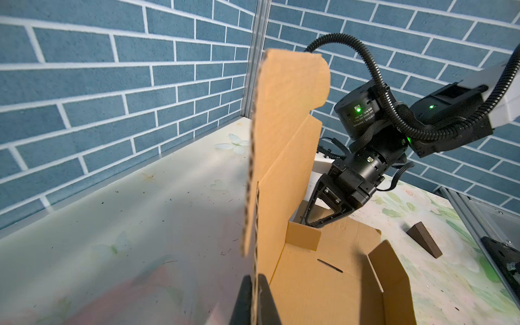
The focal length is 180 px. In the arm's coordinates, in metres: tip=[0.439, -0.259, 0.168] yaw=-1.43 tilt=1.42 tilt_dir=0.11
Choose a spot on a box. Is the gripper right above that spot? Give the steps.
Box: at (336, 275)
Going straight down, the gripper lands: below the image
Gap right in the image ≈ 0.157 m
Gap up in the image ≈ 0.092 m
Image right, in the arm's axes = (cos(yaw), sin(yaw)) = (cos(-1.43), sin(-1.43)) = (0.140, -0.990)
Image up, in the arm's axes = (-sin(yaw), cos(yaw)) = (0.990, 0.140)
Move = gap right × image right + gap up × image up = 0.157 × (0.140, -0.990) + 0.092 × (0.990, 0.140) = (0.113, -0.143) m
Target = tip + move = (0.439, -0.259) + (0.113, -0.143) = (0.552, -0.402) m
Distance to move = √(0.113² + (-0.143)²) = 0.182 m
Lined up (within 0.02 m)? 0.182 ≥ 0.02, so no
